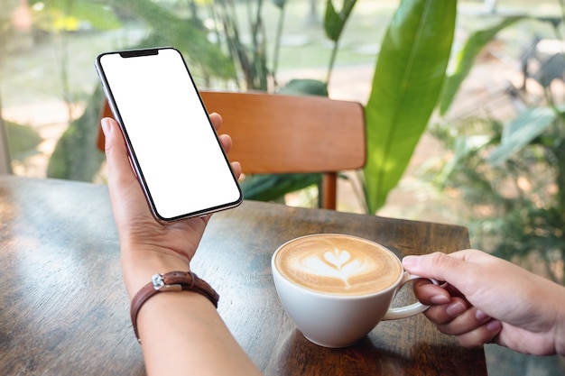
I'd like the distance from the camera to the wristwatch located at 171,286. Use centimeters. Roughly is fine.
Approx. 63 cm

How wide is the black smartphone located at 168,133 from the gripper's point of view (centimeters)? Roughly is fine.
Approx. 8 cm

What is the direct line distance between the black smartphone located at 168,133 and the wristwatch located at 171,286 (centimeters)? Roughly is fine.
Approx. 18 cm

